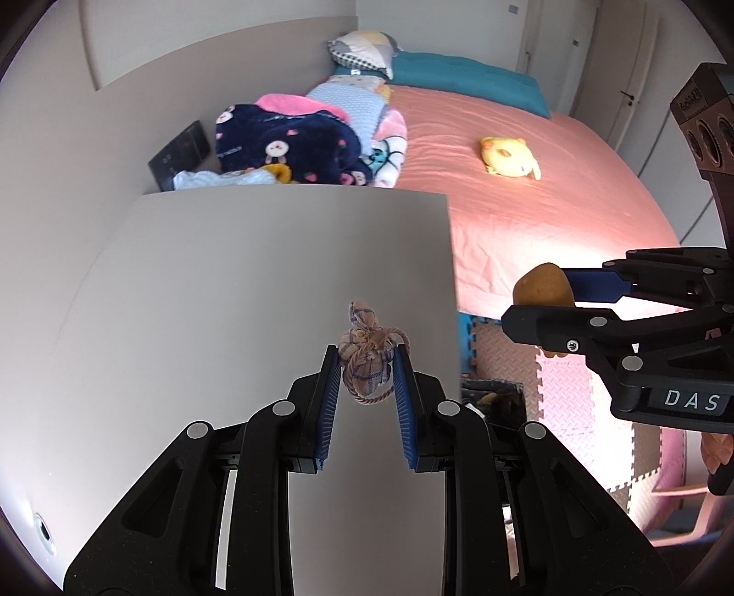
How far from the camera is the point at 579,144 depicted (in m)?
1.128

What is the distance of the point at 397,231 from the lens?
28.6 cm

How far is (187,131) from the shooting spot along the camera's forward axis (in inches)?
16.40

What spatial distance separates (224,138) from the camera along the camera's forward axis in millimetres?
456

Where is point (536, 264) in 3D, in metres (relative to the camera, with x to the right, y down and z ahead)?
(0.512, -0.084, 0.756)

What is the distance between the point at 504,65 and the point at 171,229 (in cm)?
306.3

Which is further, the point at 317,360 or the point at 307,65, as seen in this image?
the point at 307,65

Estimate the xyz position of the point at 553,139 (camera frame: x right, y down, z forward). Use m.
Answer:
(0.977, -0.805, 1.099)

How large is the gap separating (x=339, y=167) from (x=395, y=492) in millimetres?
502

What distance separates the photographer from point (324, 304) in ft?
0.781

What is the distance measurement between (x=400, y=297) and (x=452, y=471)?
0.617 feet

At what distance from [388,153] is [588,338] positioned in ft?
2.611

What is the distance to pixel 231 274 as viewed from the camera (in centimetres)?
25.5

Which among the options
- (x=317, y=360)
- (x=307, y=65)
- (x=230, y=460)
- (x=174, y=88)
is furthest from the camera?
(x=307, y=65)

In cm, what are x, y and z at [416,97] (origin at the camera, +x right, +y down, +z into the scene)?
(25.8, -103.8, 124.3)

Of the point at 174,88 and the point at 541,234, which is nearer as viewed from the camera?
the point at 174,88

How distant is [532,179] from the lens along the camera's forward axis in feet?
2.757

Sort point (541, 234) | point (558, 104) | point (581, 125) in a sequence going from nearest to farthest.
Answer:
point (541, 234)
point (581, 125)
point (558, 104)

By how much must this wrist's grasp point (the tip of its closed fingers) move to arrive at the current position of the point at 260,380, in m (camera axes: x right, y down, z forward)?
(-0.083, 0.034, 0.069)

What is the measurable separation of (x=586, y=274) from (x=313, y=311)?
0.657 ft

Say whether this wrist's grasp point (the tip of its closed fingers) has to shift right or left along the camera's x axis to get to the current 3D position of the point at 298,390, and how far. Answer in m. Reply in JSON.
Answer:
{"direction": "left", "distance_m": 0.023}

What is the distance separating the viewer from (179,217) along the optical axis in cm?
30.7

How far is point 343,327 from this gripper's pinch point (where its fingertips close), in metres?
0.098

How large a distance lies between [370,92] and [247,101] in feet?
1.546

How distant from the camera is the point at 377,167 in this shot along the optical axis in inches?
28.06

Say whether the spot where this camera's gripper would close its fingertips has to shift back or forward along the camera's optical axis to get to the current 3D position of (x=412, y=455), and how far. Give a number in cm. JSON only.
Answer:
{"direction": "back", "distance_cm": 6.3}

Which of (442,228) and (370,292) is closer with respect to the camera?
(370,292)
